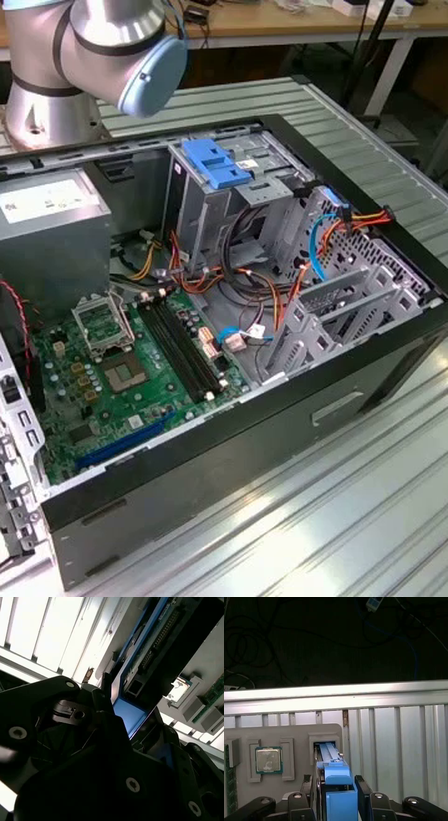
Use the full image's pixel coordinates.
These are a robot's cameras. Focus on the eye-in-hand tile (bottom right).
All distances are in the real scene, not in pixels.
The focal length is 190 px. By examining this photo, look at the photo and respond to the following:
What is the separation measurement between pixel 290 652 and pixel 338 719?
933 mm

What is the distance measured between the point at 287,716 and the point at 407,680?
105.8 cm

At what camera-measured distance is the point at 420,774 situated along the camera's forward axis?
0.964 ft

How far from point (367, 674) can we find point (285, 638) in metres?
0.539

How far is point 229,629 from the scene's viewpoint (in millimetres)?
1065

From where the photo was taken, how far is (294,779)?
0.263m

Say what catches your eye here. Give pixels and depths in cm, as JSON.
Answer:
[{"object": "disk", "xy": [333, 765], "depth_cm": 13.3}, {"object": "ribbed desk", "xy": [408, 736], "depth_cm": 29.2}, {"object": "processor chip", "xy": [268, 761], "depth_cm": 24.8}, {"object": "grey holder", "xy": [296, 736], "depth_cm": 26.4}]

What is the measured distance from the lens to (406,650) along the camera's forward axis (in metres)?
1.175

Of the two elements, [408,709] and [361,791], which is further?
[408,709]

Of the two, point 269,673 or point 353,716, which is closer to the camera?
point 353,716

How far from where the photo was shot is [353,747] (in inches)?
11.17

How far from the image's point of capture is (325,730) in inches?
10.59

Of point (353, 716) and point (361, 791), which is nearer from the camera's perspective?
point (361, 791)

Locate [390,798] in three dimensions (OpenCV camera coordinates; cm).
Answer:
(8.4, 13.9, 28.9)

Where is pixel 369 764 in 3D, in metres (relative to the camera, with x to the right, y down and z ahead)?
(0.052, 0.085, 0.286)

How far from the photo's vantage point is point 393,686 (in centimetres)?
28.8

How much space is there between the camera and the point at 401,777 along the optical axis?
0.954ft

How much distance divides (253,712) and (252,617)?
1.052m
